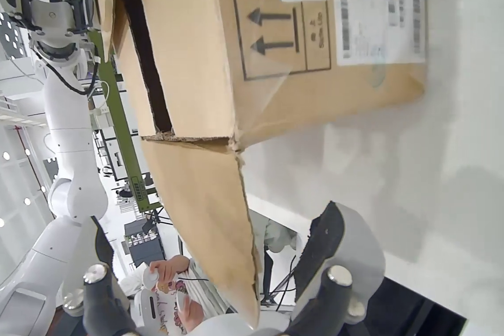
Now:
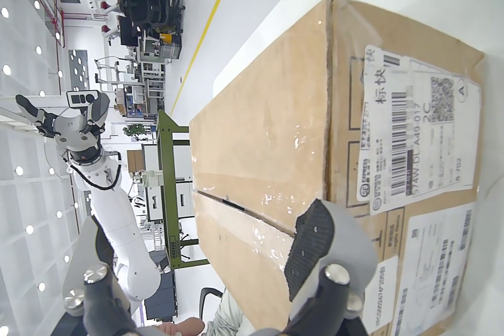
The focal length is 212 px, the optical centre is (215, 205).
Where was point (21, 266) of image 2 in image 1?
[1, 260]
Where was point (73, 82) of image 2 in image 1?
[7, 50]
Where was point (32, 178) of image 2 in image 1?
out of view
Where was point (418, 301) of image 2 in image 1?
out of view
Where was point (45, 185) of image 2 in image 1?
[3, 173]
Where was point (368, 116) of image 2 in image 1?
out of view
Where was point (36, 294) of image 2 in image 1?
hidden
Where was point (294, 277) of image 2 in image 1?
on the gripper
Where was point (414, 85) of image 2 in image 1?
out of view
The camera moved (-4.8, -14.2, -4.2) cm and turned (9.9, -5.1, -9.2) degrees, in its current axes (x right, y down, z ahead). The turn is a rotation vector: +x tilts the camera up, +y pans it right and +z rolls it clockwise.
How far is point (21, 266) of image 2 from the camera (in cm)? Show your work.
In image 1: (1, 260)
Lens distortion: too large to triangulate
Estimated depth ≈ 455.8 cm
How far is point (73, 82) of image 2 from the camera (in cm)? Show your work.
In image 1: (7, 50)
Lens distortion: too large to triangulate
Estimated depth ≈ 558.0 cm
